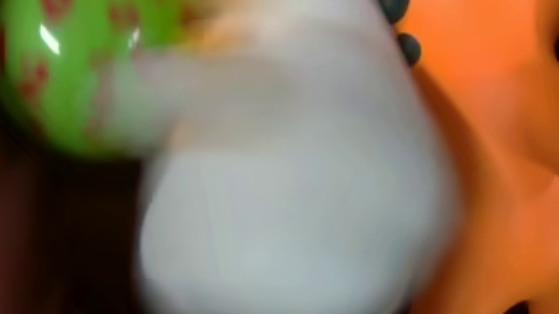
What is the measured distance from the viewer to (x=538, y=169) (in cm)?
14.0

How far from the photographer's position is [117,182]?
0.202 m

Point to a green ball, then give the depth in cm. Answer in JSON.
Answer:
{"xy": [49, 67], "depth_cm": 13.3}

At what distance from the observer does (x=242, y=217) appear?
0.375ft

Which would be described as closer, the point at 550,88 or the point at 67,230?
the point at 550,88

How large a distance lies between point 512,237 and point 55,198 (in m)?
0.157

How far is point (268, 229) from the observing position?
0.373 feet

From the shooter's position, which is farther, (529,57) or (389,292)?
(529,57)

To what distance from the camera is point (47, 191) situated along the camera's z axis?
18.9 centimetres

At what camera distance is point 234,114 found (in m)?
0.119

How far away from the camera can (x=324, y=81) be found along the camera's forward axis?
0.121 m

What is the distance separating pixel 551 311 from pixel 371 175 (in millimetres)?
81

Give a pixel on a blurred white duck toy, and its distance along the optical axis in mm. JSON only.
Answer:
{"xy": [276, 188], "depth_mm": 115}

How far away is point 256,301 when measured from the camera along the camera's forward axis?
11.4 cm

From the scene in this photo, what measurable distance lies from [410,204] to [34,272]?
12.3cm

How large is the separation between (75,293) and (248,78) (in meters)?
0.127

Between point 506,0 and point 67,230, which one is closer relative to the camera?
point 506,0

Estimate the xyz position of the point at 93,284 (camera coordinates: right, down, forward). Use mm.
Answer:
(-70, 48, 203)

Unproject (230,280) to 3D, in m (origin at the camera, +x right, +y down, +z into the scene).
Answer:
(-0.010, 0.027, 0.114)
